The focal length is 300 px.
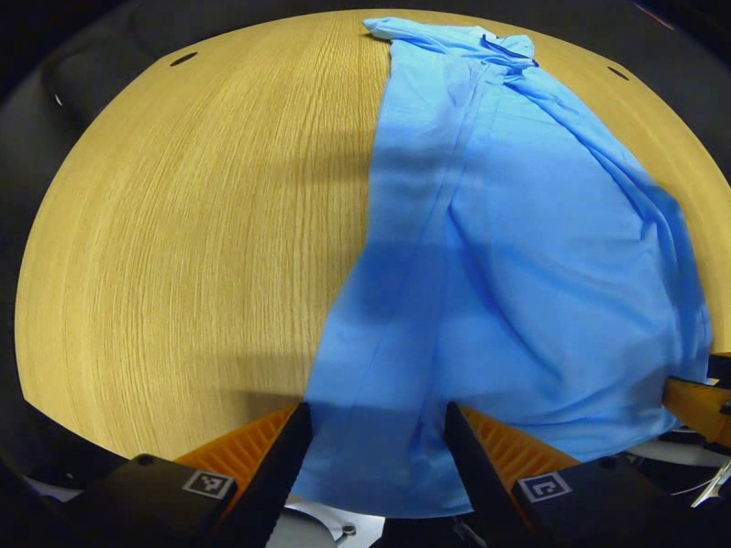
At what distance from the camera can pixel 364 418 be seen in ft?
0.436

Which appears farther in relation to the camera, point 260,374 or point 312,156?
point 312,156

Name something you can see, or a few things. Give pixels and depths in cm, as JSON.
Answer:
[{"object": "light blue shirt", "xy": [527, 257], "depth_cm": 15.0}]

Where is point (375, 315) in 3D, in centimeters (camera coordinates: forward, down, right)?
(14.9, 2.4, 0.5)

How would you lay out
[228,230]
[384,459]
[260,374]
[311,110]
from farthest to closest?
1. [311,110]
2. [228,230]
3. [260,374]
4. [384,459]

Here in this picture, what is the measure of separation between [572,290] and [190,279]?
0.771ft

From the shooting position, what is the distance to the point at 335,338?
14.9 cm

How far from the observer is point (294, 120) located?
0.670ft

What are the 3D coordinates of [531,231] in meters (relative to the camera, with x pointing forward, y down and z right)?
(0.155, -0.031, 0.099)

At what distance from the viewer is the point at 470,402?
0.430 feet

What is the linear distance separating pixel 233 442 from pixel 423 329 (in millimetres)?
110

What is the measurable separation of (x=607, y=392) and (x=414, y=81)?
1.017ft

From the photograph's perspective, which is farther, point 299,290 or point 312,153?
point 312,153

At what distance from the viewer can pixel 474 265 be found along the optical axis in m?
0.152

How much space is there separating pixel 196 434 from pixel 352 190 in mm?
202

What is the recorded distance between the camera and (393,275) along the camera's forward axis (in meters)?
0.154

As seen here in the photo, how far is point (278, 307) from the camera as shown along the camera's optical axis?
0.156 meters

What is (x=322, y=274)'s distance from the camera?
0.161m
